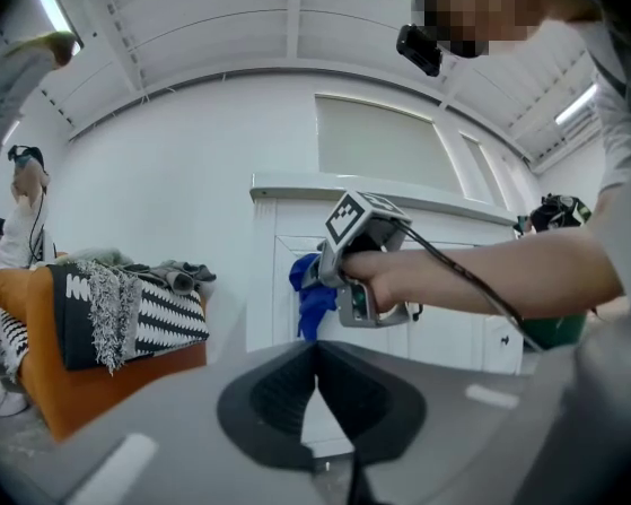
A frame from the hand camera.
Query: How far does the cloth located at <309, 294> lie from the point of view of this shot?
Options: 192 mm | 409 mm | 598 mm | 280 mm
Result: 280 mm
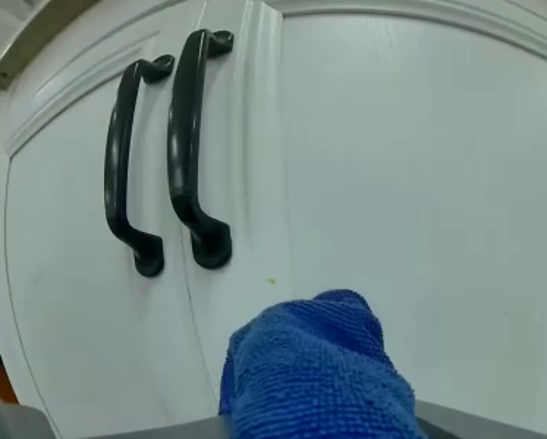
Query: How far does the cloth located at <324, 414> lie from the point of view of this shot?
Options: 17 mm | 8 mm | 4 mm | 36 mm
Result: 36 mm
